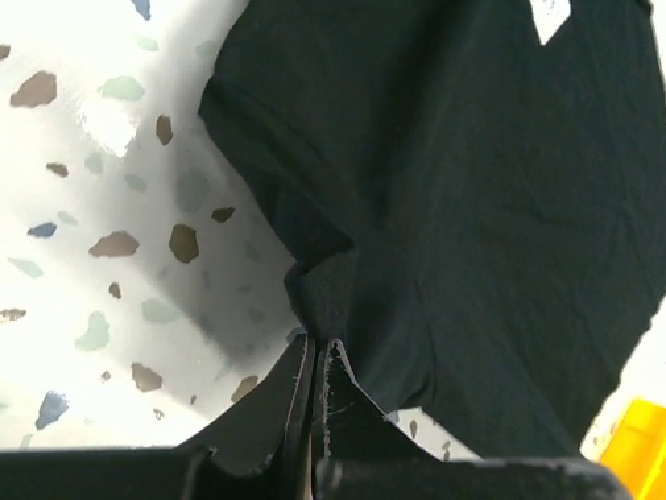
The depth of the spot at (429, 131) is 13 inches.
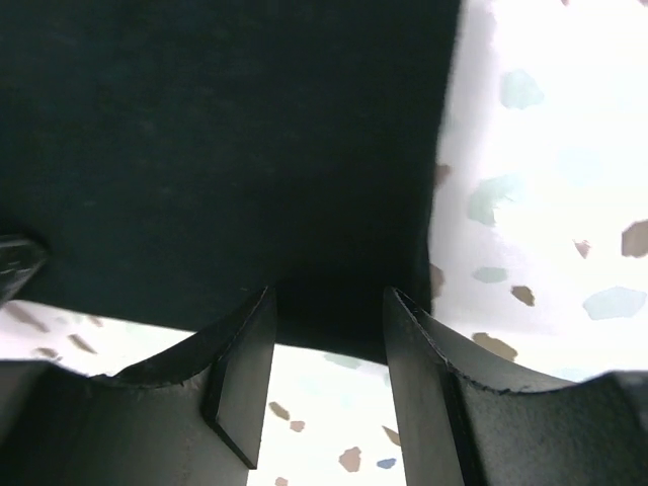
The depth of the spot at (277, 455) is 9 inches.
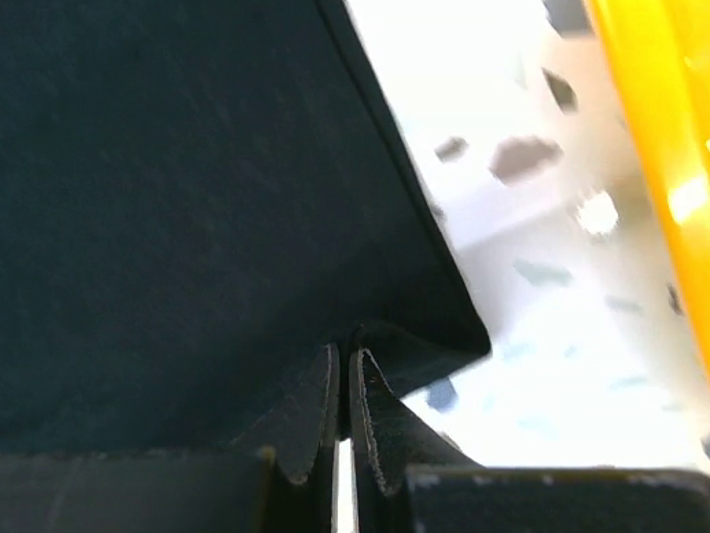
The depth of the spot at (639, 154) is 4 inches.
